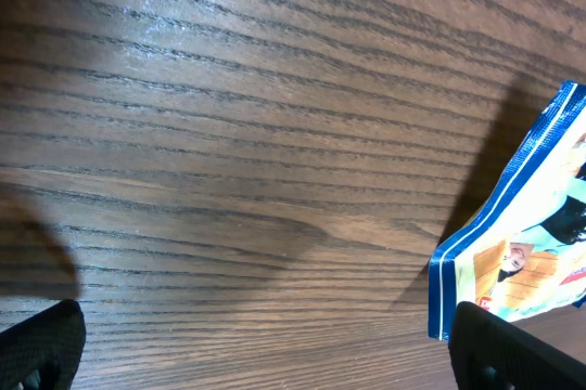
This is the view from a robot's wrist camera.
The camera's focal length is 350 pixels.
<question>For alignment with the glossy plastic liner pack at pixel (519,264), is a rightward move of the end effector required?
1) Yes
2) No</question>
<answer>1</answer>
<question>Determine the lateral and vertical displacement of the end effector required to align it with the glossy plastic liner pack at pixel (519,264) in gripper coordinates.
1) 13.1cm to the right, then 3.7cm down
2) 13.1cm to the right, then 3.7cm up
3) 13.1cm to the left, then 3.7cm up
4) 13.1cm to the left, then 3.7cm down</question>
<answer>1</answer>
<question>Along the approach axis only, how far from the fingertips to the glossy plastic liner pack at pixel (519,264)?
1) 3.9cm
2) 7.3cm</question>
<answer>2</answer>
